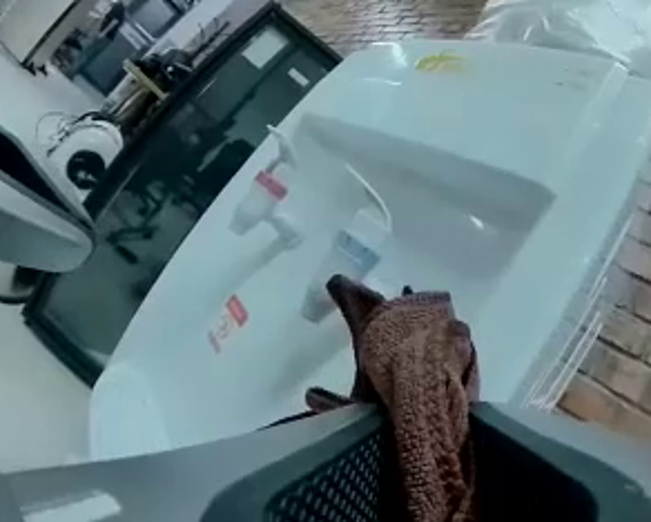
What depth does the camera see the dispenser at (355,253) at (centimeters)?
15.5 cm.
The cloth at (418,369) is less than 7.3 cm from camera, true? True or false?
False.
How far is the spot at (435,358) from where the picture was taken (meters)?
0.095 m.
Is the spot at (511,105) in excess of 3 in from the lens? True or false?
True.
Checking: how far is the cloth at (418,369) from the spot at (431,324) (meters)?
0.017 m.
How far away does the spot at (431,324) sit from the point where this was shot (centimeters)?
10.5 cm.
